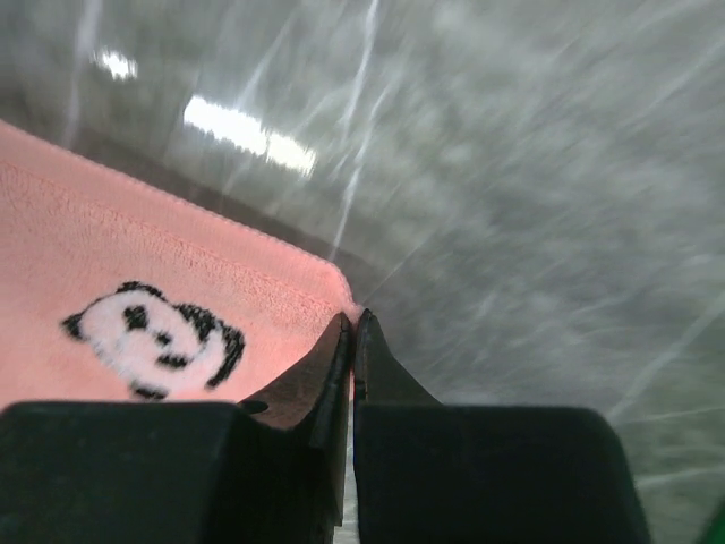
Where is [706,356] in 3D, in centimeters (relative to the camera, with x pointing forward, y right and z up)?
(18.3, 13.9, -3.6)

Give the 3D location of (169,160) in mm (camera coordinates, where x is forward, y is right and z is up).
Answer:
(167, -76, 41)

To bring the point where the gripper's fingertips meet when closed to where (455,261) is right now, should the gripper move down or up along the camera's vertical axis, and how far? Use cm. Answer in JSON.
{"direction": "up", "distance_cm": 2.2}

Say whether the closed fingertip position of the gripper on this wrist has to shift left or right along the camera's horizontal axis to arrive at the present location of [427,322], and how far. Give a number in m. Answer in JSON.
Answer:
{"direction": "right", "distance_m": 0.028}

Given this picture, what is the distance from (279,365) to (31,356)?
103 millimetres

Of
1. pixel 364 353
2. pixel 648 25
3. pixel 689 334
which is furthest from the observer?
pixel 689 334

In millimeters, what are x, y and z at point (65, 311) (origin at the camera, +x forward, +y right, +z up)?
(174, -121, -16)

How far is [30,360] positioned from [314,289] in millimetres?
124

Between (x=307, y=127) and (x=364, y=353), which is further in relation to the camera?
(x=307, y=127)

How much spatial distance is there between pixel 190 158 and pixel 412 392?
0.429 feet

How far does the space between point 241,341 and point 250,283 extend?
0.080 ft

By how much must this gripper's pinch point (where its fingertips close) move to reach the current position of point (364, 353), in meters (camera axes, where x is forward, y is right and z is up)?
(-0.044, 0.004, -0.001)

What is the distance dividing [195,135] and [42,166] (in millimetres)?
53

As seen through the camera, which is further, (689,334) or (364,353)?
(689,334)

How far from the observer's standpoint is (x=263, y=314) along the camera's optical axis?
172 millimetres

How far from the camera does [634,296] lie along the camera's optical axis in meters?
0.178

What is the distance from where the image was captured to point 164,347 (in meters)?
0.176

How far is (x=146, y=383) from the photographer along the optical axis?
0.182m

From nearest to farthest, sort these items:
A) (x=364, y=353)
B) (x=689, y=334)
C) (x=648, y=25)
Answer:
1. (x=364, y=353)
2. (x=648, y=25)
3. (x=689, y=334)

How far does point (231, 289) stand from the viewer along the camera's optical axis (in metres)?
0.169

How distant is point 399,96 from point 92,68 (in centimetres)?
11.3

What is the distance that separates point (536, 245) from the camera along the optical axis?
17.4 centimetres

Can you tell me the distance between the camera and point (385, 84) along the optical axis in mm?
163

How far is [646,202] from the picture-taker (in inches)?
6.76

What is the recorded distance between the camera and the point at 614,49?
16.1 centimetres

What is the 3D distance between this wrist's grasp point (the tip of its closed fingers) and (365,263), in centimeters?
3.3
